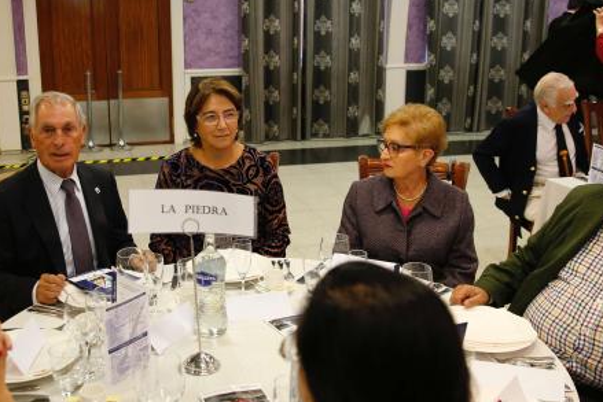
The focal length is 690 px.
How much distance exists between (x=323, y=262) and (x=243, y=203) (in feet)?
1.63

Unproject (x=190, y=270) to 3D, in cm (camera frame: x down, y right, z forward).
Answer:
(25, -41, 248)

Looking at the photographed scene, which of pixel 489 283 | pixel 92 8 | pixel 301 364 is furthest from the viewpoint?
pixel 92 8

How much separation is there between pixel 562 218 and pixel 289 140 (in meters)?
6.51

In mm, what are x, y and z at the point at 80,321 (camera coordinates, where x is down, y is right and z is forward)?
(326, -598, 1830)

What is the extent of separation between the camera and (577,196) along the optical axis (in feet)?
8.35

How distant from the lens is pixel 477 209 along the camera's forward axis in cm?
626

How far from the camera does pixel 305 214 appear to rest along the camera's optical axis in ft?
19.4

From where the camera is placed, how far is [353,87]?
29.3 ft

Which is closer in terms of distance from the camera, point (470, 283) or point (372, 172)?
point (470, 283)

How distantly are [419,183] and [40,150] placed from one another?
4.96ft

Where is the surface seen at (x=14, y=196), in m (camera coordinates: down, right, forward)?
(-0.02, -1.08, 2.53)

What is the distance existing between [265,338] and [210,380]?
29 centimetres

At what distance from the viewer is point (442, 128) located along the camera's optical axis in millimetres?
2855

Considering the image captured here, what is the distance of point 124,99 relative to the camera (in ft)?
26.8

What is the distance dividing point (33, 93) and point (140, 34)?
142 centimetres

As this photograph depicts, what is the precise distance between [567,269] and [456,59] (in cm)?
712

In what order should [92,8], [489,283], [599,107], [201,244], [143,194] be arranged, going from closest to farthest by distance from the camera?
[143,194]
[489,283]
[201,244]
[599,107]
[92,8]

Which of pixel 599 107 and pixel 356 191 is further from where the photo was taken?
pixel 599 107

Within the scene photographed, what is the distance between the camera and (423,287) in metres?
1.00

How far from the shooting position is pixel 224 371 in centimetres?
186

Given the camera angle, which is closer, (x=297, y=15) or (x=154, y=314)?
(x=154, y=314)

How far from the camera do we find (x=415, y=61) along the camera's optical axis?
9212 mm
